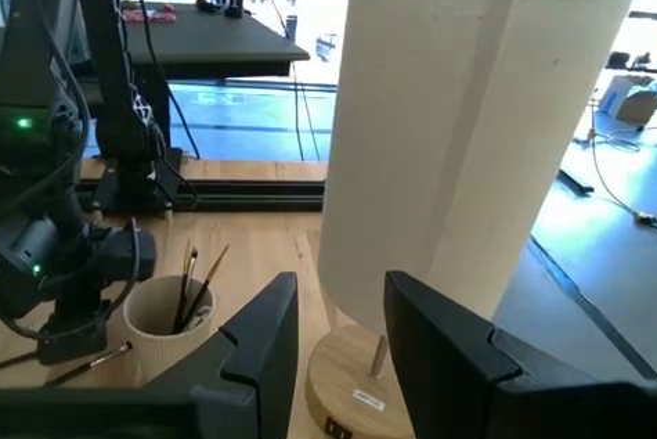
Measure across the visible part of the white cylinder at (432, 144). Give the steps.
Real size ≈ 13.6 cm
Endpoints: (334, 133), (559, 159)
Apparent size = √((559 - 334)² + (159 - 133)²) = 226 px
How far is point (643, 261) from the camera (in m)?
2.247
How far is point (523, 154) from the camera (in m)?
0.243
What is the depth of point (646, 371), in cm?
164.8
